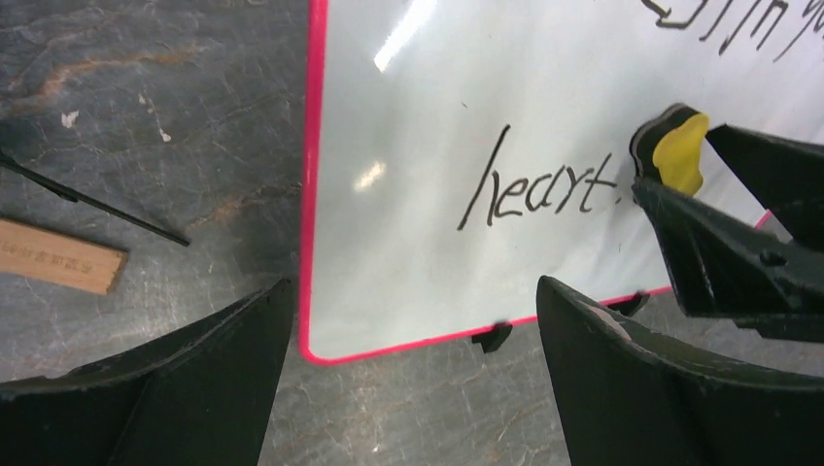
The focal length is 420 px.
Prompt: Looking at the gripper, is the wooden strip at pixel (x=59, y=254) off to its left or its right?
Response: Left.

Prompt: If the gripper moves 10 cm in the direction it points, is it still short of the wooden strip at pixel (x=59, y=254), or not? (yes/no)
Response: No.

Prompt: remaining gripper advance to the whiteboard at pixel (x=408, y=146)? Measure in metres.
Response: 0.070 m.

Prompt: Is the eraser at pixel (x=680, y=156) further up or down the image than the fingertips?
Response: Up.

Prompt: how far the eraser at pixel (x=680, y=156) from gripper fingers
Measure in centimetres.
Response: 18.9 cm.

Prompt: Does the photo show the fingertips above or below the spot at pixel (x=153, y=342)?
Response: Above.

